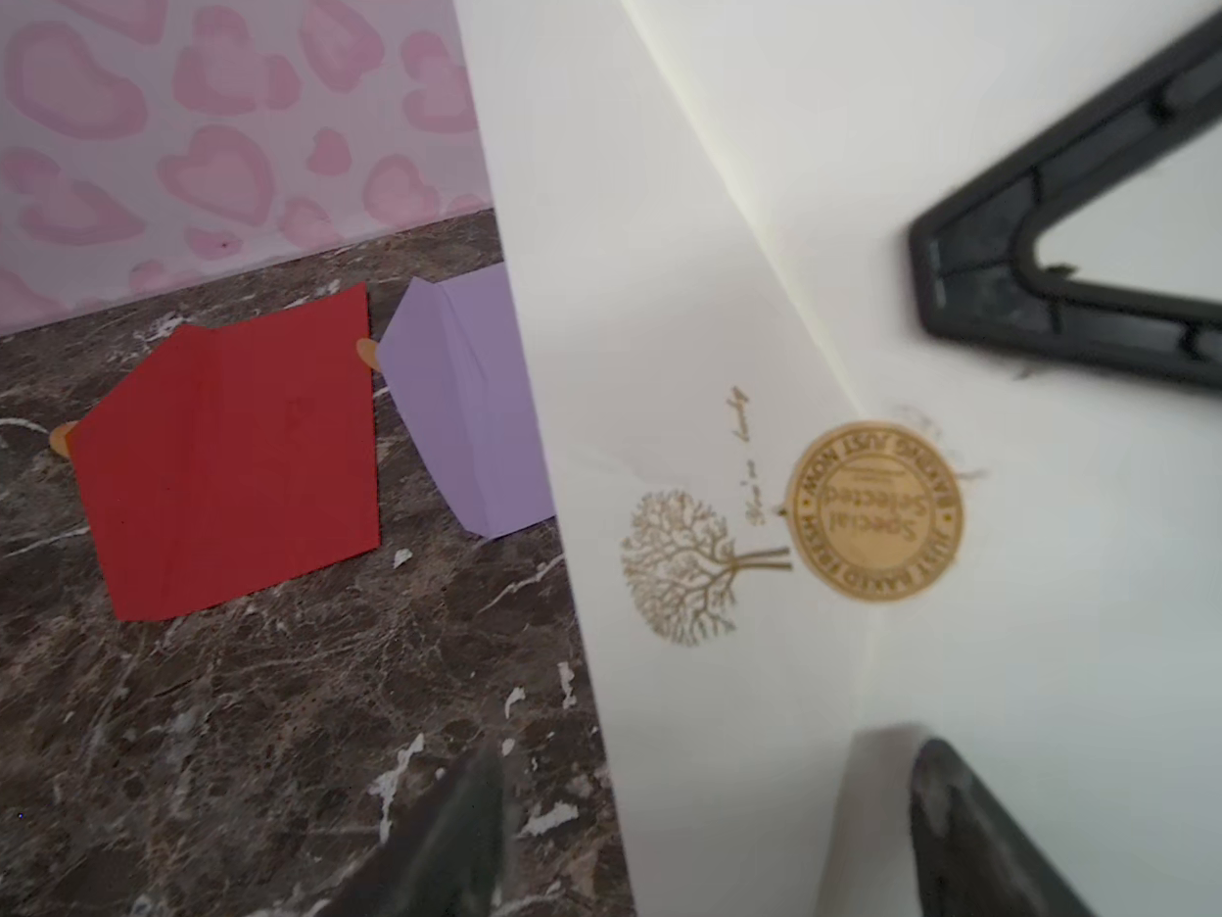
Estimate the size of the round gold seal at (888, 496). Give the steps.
Actual size ~ 2.4 cm
Opposite edges: (814, 571), (936, 449)
Size in the image = sqrt((936 - 814)**2 + (571 - 449)**2) = 173 px
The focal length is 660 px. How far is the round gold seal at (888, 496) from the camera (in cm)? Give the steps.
Distance from the camera = focal length * actual size / size in the image = 660 * 2.4 / 173 = 9.2 cm
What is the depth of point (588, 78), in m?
0.098
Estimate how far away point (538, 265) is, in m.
0.101
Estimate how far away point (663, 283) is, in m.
0.098
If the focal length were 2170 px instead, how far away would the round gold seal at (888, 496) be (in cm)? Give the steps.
Distance from the camera = focal length * actual size / size in the image = 2170 * 2.4 / 173 = 30.1 cm
